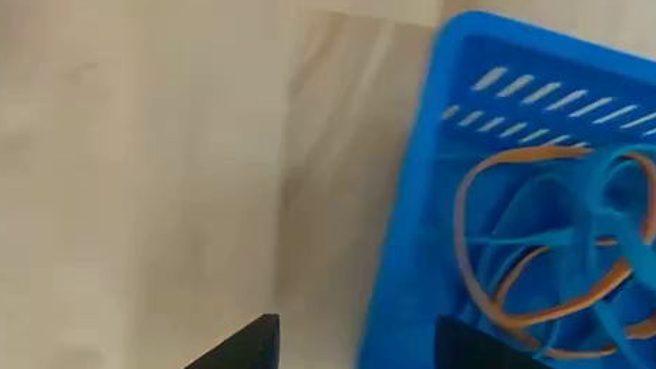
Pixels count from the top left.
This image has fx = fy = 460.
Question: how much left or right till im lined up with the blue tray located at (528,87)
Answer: 42 millimetres to the right

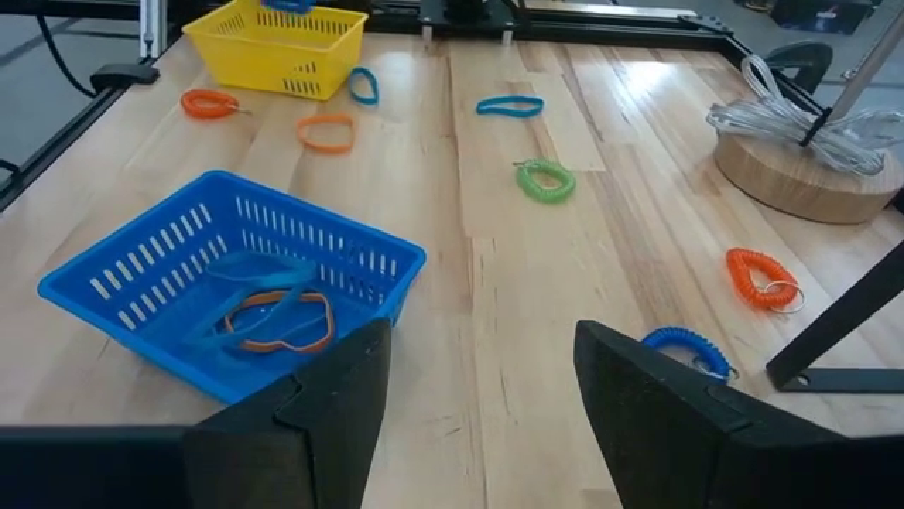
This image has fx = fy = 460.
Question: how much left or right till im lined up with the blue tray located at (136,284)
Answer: 185 millimetres to the left

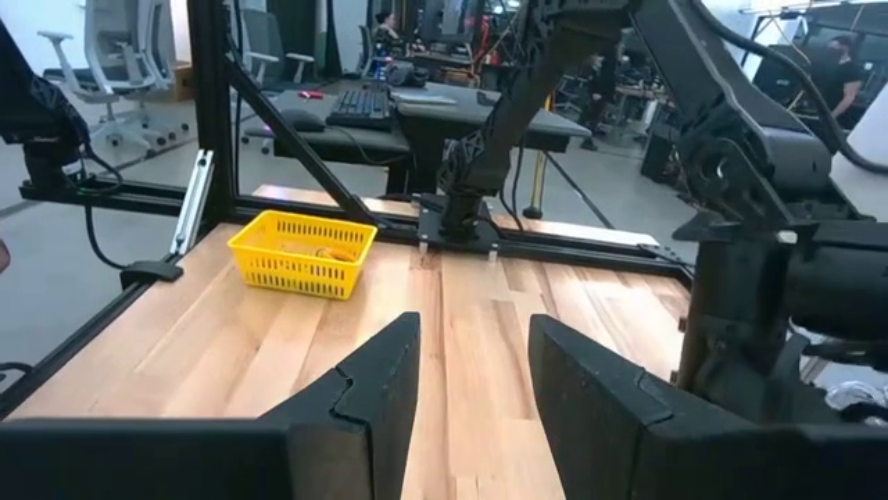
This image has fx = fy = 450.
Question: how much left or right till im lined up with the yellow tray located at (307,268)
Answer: 164 millimetres to the left

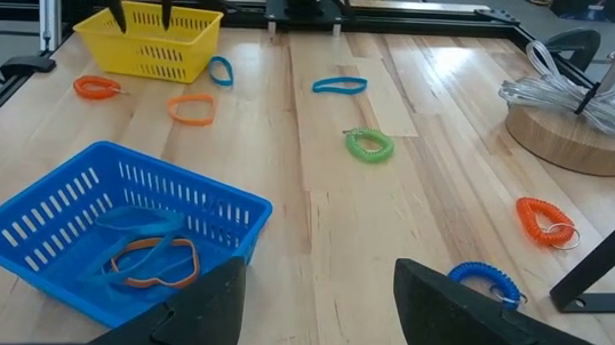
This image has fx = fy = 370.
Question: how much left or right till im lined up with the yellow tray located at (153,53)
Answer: 179 millimetres to the left

